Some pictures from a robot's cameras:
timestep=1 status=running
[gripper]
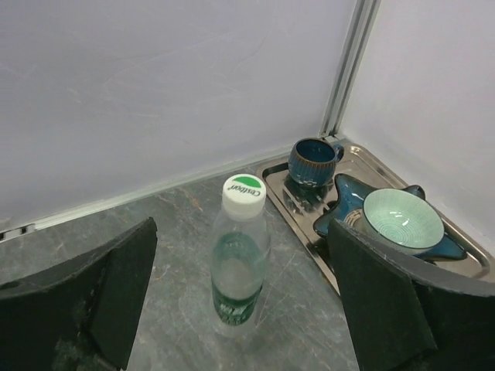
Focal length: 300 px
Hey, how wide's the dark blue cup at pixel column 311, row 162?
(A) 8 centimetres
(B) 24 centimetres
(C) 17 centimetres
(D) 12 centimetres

(A) 8 centimetres

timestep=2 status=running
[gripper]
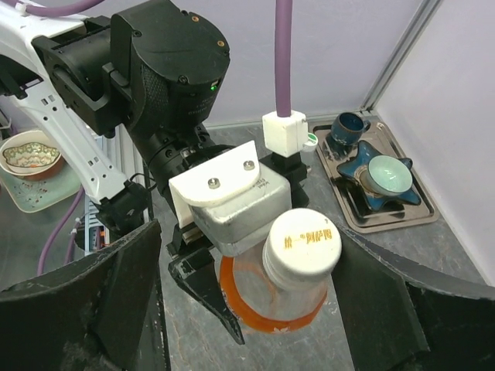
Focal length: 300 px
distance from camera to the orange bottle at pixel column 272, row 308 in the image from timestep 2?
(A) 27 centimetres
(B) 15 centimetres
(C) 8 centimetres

(B) 15 centimetres

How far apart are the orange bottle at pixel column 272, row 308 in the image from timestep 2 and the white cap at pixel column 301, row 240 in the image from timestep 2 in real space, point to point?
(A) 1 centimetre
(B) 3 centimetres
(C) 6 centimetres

(C) 6 centimetres

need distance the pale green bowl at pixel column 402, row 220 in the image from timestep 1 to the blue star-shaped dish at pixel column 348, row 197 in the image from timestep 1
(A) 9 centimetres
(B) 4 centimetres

(A) 9 centimetres

